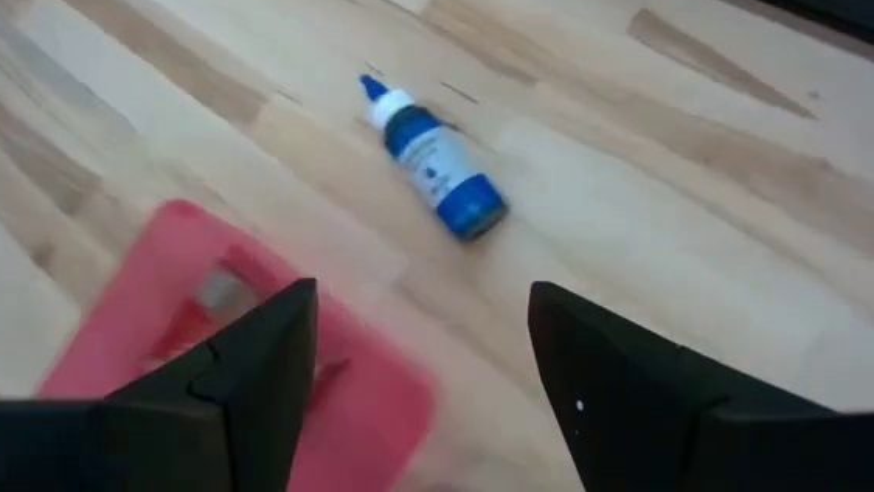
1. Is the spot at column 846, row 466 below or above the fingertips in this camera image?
below
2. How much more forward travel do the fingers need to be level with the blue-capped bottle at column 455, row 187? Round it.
~16cm
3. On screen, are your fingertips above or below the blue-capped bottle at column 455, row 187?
below
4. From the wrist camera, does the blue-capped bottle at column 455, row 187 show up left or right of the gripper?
right
